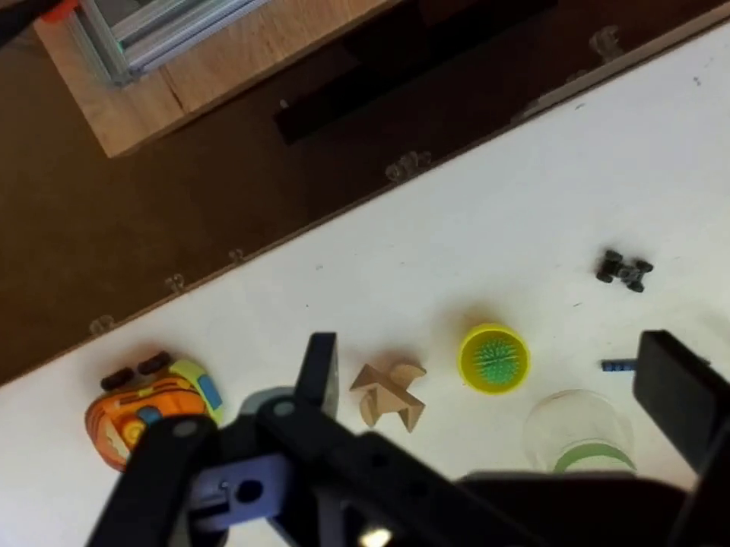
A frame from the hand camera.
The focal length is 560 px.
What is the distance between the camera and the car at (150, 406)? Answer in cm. 47.4 cm.
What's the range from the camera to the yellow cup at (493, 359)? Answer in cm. 44.5 cm.
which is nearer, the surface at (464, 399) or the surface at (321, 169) The surface at (464, 399).
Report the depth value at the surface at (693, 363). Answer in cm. 13.1 cm.
